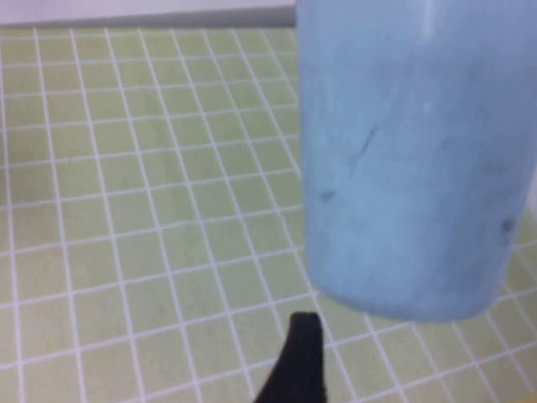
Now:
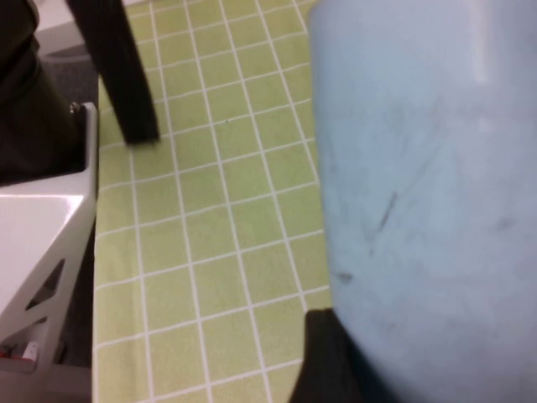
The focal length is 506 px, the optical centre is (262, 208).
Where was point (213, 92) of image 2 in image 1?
[57, 129]
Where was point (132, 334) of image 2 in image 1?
out of view
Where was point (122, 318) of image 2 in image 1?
out of view
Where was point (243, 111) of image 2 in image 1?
[88, 152]
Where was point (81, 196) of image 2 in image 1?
out of view
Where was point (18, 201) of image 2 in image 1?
out of view
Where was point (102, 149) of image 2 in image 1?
out of view
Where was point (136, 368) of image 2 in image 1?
out of view
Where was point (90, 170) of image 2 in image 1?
out of view
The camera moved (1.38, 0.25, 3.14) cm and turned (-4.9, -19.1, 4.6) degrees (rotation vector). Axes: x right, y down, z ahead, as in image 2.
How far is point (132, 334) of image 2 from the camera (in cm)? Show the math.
Match in image 1: out of view, so can't triangulate
Estimated depth ≈ 37.7 cm
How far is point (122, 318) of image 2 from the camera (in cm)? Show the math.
Match in image 1: out of view, so can't triangulate
Estimated depth ≈ 38.5 cm
